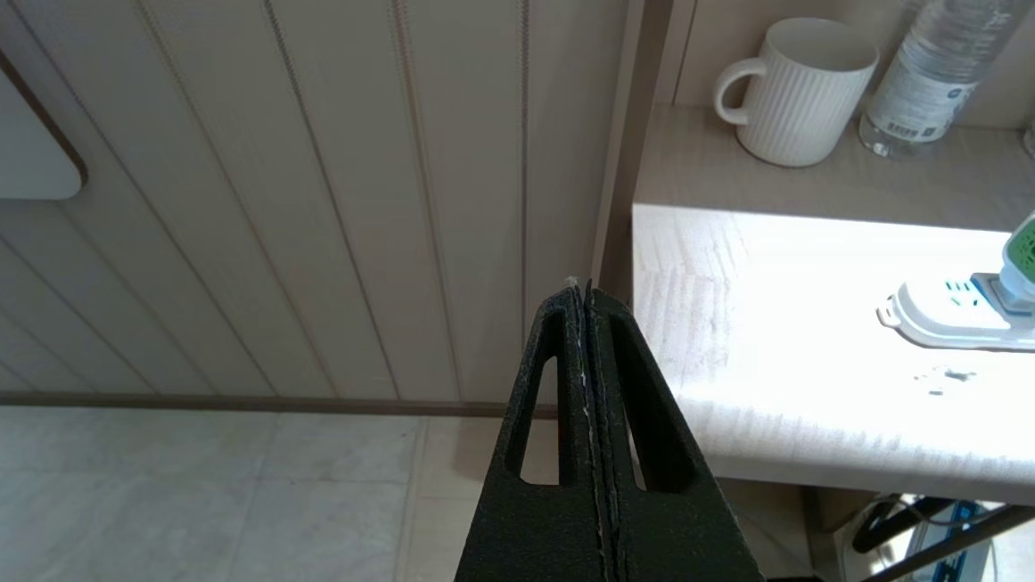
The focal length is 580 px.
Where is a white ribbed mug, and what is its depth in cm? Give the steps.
Pixel: (781, 123)
Edge pixels: (746, 59), (850, 118)
Apparent span = √((850 - 746)² + (118 - 59)²) = 120 px
Actual span ≈ 10.8 cm
Depth = focal length × actual span / apparent span = 580 × 10.8 / 120 = 52.2 cm
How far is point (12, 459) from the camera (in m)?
1.199
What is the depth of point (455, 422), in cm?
124.8
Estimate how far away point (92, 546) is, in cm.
108.8
